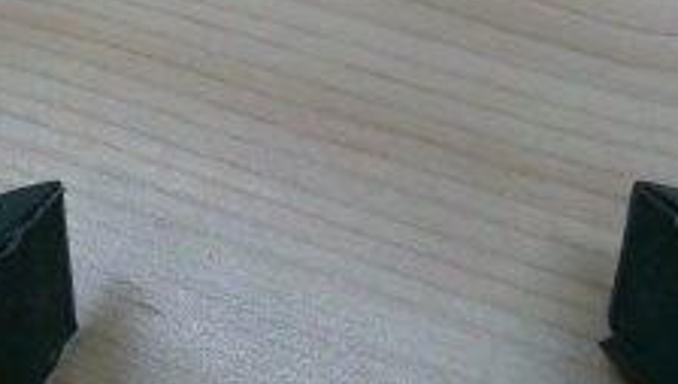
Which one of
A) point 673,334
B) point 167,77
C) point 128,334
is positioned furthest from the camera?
point 167,77

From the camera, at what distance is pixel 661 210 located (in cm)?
8.0

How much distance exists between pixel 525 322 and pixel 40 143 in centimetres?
8.8

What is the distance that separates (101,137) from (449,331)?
0.226 feet

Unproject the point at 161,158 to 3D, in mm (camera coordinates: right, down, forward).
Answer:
(-32, -6, 115)

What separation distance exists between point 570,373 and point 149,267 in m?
0.067

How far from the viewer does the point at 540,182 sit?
0.115 metres

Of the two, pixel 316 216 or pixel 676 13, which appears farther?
pixel 676 13

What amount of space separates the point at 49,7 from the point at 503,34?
9.1 cm

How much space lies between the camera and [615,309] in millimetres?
100

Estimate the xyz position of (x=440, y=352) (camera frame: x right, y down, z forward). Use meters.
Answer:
(0.015, 0.024, 0.102)

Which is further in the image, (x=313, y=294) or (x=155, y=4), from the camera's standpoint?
(x=155, y=4)

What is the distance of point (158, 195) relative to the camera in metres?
0.112

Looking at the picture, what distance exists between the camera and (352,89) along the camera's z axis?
0.123m

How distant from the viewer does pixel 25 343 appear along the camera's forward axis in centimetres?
7.4

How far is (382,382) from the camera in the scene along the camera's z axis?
0.100 meters

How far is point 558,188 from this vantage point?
0.377ft

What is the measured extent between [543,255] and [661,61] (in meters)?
0.048

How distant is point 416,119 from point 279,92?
0.084 feet

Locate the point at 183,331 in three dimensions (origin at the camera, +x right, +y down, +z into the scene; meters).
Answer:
(-0.024, 0.022, 0.102)

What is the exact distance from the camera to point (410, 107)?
121 mm

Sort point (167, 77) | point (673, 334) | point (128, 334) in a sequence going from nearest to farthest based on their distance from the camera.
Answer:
point (673, 334) → point (128, 334) → point (167, 77)
